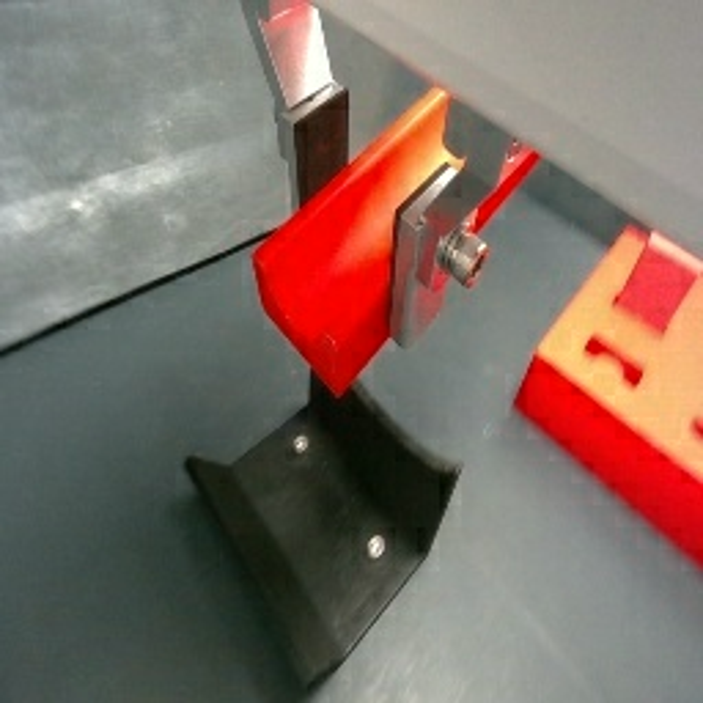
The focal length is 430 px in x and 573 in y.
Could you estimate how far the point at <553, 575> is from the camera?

283 millimeters

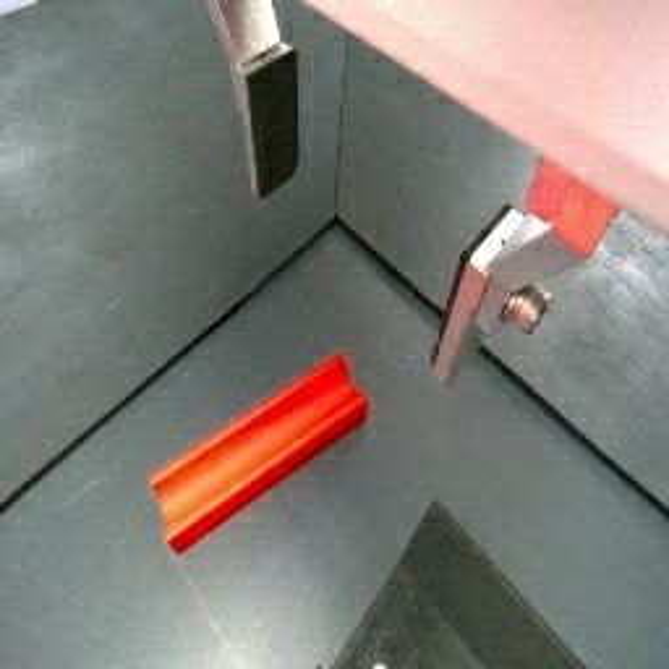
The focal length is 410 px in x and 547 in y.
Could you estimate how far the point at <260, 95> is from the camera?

125 millimeters

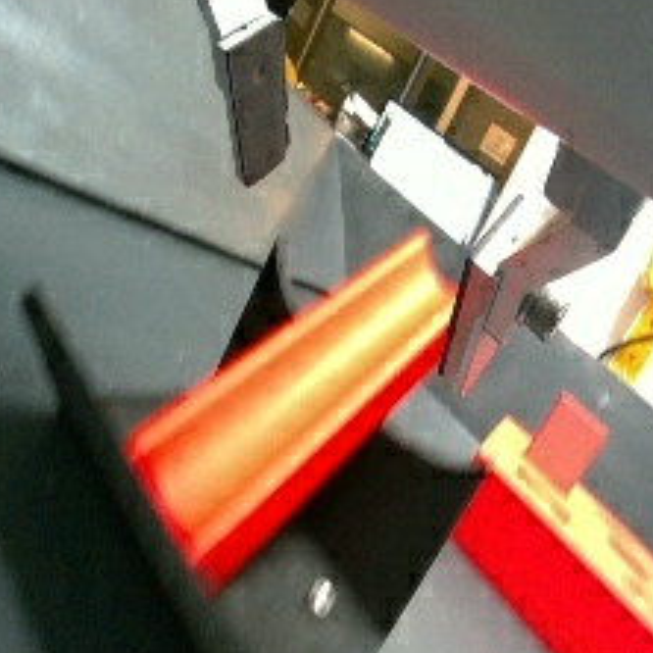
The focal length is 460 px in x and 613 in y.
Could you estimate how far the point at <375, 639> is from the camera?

174 millimeters

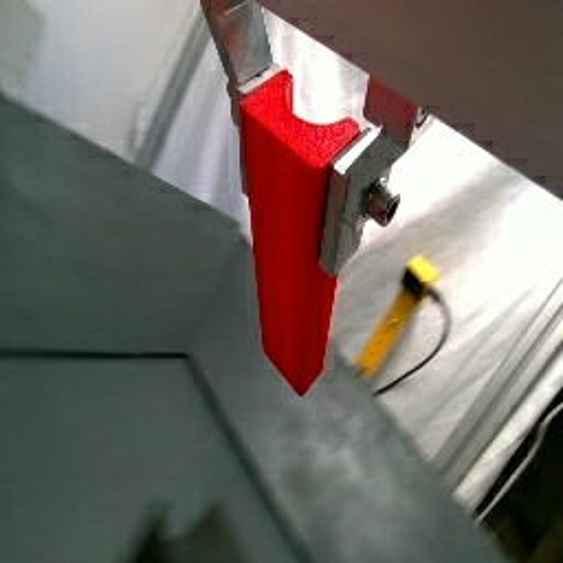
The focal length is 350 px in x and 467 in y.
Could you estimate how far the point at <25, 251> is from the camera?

374 millimeters

